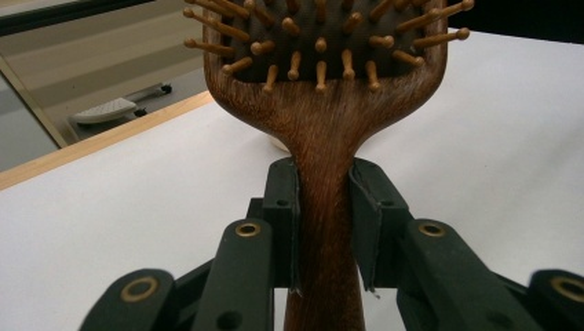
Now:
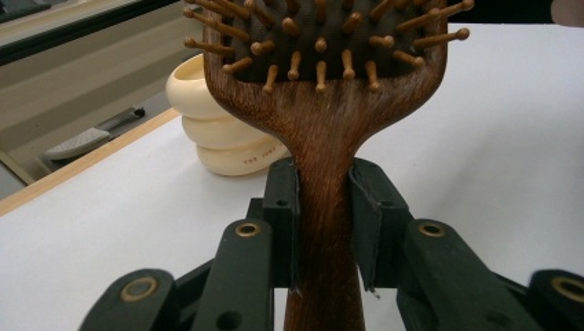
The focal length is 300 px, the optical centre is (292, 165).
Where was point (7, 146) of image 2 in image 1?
[44, 103]
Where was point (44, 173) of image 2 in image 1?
[72, 136]
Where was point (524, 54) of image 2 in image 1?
out of view
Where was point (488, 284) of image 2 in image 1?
on the gripper
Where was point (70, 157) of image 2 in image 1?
[96, 124]
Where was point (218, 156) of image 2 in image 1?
hidden
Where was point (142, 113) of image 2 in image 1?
[169, 90]
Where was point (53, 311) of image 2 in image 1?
[127, 252]
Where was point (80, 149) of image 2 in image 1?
[106, 117]
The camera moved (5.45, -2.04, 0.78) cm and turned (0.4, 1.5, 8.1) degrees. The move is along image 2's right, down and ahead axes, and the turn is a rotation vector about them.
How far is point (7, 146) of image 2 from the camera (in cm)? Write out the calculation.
In image 1: (44, 103)
Lens distortion: small
Without the rotation = (44, 103) rotated by (-0.4, -1.5, -8.1) degrees = (24, 141)
Parallax in x = 24 − 7 = 17 px
Pixels from centre = 24 − 292 = -268 px
Depth = (focal length × move right − pixels from centre × move ahead) / parallax = (300 × 5.45 − (-268) × 0.78) / 17 = (1635 − (-209.04)) / 17 = 1844.04 / 17 = 108.5 cm
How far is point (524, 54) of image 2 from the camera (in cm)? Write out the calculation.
In image 1: out of view, so can't triangulate
Depth ≈ 34.7 cm
